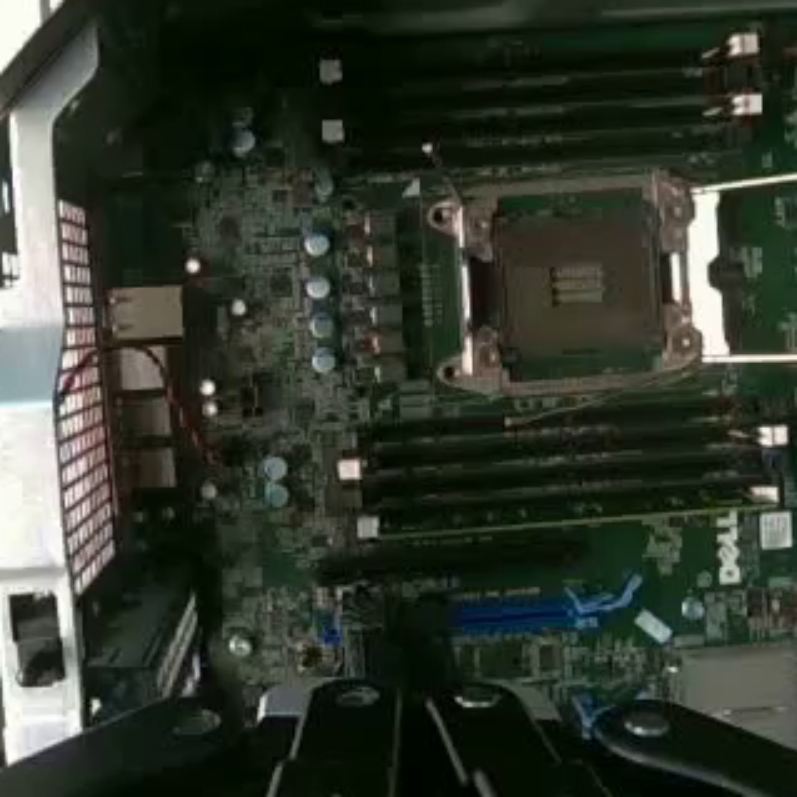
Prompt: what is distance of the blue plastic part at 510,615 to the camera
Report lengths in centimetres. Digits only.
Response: 35.4

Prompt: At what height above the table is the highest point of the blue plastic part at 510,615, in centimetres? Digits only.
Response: 2.1

